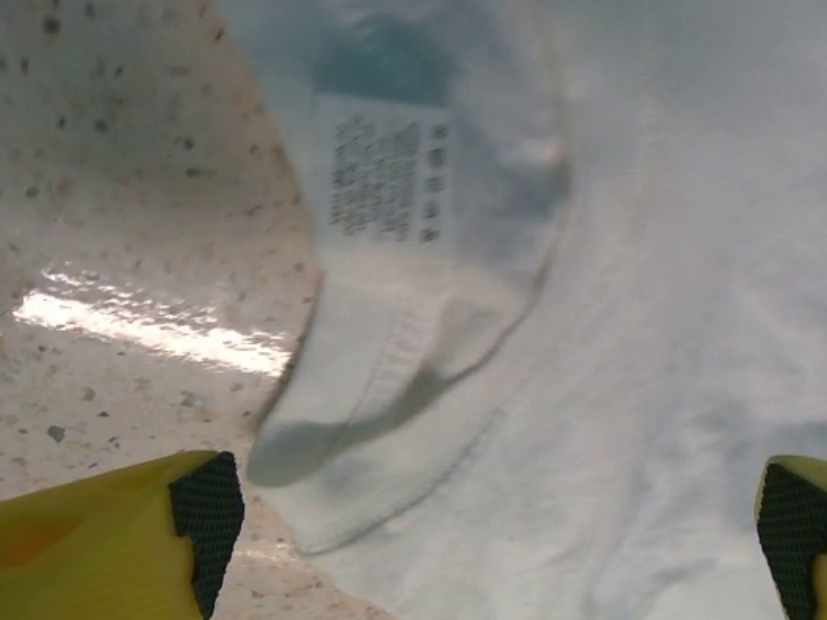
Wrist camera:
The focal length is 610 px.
Looking at the picture, would you say the white cloth seen at (x=519, y=437) is left or right of the care label? right
If the robot picked up the white cloth seen at (x=519, y=437) and carried it over to the care label, would it move up or down in the image? up
Would advancing the gripper 0.1 m along its pointing direction carry the fingertips beyond the point level with the care label? yep
